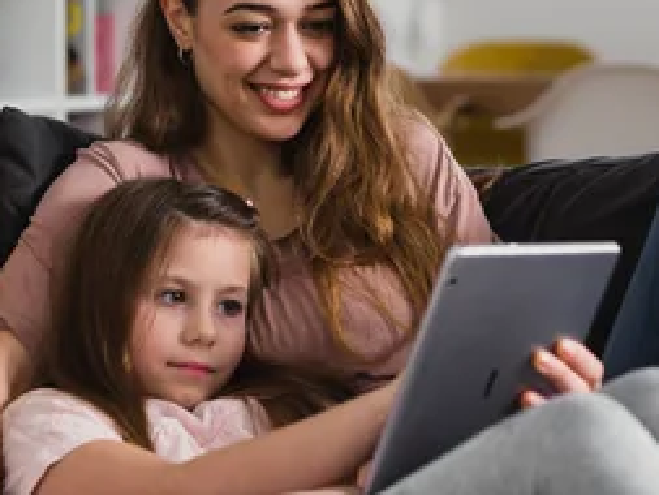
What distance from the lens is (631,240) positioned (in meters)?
1.97

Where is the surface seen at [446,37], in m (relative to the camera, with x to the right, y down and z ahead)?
(0.41, -0.73, 6.71)

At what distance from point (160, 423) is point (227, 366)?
0.32 ft

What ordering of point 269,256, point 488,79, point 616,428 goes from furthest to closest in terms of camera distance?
1. point 488,79
2. point 269,256
3. point 616,428

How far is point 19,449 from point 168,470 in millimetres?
164

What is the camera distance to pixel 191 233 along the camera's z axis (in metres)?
1.71

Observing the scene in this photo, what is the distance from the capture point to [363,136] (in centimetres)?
189

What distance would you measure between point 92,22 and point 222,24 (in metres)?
2.20

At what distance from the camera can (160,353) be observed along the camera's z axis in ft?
5.58

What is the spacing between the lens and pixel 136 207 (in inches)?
67.7

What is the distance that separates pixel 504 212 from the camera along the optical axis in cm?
207

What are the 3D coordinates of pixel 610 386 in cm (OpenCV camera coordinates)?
(21, 10, 142)

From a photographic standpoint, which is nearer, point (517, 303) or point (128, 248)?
point (517, 303)

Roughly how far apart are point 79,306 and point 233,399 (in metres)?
0.16

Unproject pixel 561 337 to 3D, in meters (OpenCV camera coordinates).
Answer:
(0.18, 0.07, 1.52)

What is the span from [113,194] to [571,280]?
0.50 metres

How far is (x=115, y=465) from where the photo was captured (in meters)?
1.52

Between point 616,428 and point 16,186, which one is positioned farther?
point 16,186

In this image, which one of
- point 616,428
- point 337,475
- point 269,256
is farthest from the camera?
point 269,256

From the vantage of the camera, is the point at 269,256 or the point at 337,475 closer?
the point at 337,475

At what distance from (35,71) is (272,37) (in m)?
2.10

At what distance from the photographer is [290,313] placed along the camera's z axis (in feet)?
6.06

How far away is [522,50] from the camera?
6132 mm
